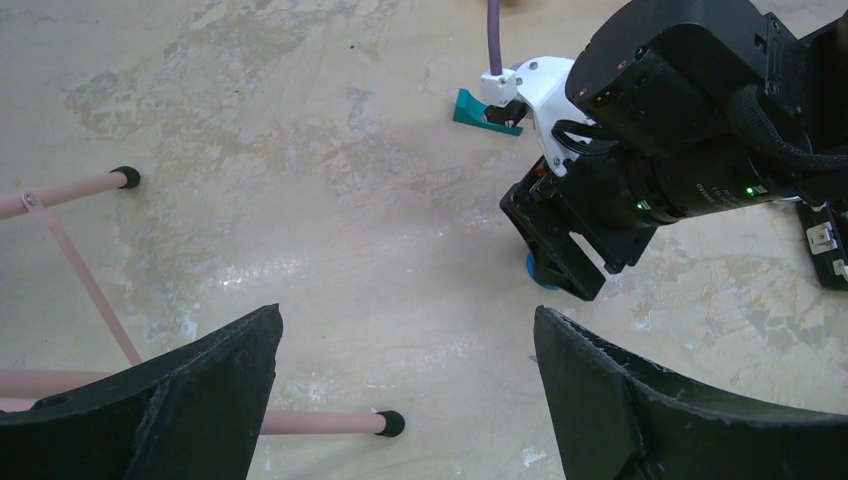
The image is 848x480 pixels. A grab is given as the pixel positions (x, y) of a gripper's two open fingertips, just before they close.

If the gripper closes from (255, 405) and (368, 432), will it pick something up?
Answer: Yes

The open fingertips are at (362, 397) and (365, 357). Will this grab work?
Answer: No

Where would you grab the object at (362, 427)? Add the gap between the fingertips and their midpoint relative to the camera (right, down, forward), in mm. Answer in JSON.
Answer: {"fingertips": [[289, 452], [313, 391]], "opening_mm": 38, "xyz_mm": [-81, 112, 269]}

